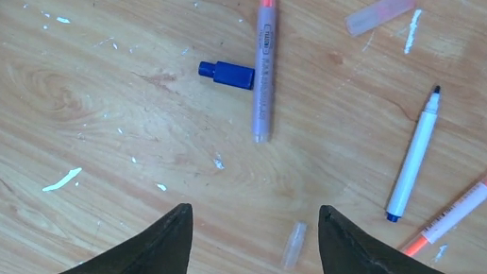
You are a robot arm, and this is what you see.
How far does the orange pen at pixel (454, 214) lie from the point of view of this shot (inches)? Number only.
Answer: 9.0
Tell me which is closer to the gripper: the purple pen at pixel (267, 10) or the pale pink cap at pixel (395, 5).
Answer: purple pen
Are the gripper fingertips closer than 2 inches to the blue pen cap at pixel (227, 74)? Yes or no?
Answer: no
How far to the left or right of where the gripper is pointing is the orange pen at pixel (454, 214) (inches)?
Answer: 5.1 to the right
